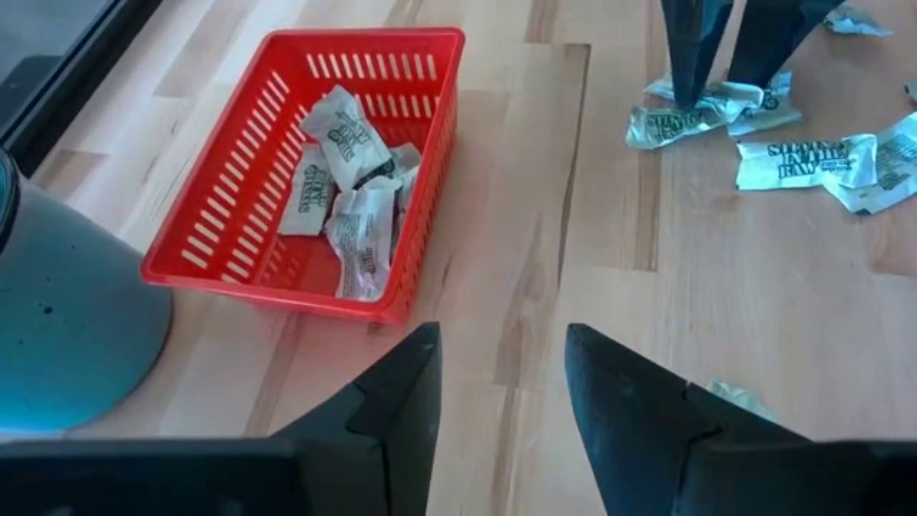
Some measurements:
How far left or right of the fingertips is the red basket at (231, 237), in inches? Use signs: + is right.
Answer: -5
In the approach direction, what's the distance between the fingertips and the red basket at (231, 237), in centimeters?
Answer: 12
